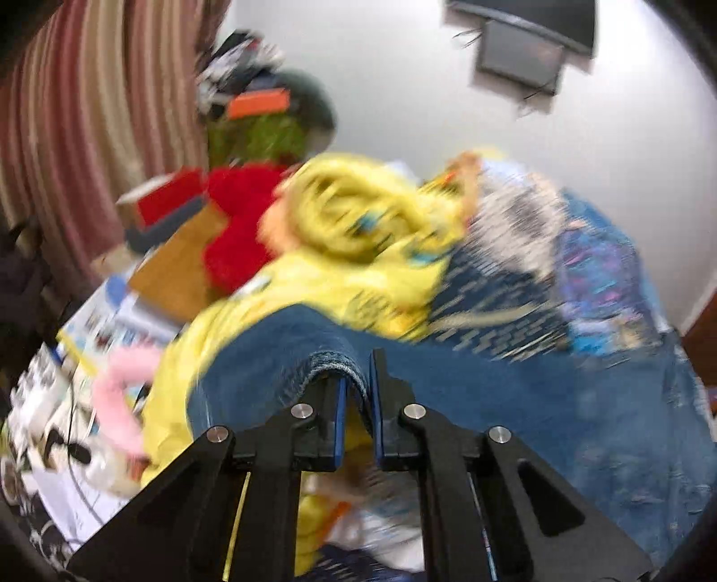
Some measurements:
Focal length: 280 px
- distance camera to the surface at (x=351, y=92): 120.2 cm
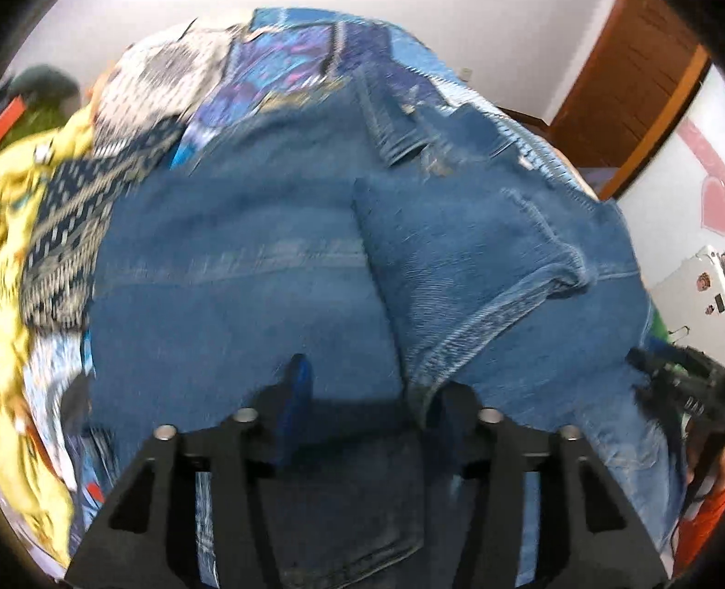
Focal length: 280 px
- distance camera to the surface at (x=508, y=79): 123.4 cm
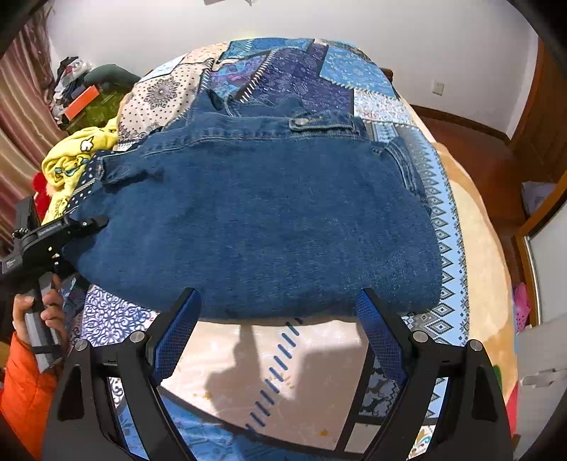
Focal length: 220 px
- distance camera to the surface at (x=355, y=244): 15.2 cm
